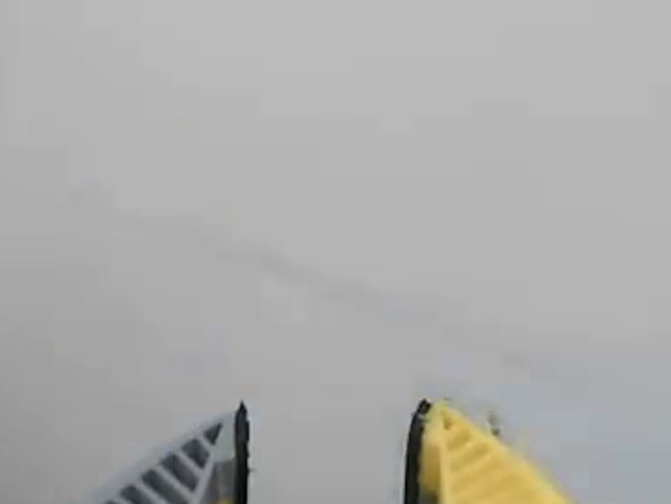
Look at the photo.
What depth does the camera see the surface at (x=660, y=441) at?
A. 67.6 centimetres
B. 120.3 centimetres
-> A
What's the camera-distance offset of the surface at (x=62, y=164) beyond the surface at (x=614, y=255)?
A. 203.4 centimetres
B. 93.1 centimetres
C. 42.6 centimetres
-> C
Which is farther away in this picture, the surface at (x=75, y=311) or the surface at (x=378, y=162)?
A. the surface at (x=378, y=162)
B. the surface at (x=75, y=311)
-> B
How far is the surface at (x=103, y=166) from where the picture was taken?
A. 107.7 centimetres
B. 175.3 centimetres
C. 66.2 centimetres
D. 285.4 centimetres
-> A
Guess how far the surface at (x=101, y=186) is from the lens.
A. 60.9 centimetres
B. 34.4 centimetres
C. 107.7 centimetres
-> C
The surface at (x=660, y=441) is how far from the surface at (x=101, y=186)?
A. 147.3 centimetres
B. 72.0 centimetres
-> B
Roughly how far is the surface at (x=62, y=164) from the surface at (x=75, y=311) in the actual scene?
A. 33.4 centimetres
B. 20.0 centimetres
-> B
